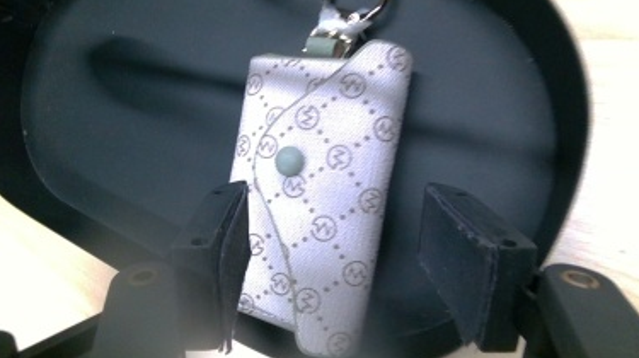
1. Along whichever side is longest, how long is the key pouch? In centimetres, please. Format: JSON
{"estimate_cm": 9.8}
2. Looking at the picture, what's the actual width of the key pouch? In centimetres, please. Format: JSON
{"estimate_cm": 5.4}
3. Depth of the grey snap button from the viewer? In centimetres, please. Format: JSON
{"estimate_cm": 12.7}
